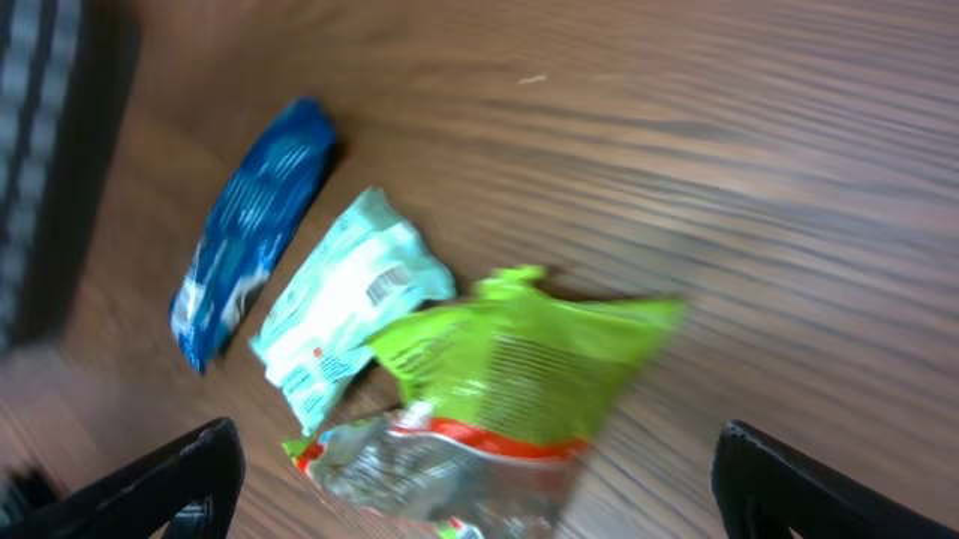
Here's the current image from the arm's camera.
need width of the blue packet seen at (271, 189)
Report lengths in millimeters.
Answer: 49 mm
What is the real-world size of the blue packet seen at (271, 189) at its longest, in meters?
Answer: 0.182 m
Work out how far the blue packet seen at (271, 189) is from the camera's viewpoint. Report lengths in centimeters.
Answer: 28.5 cm
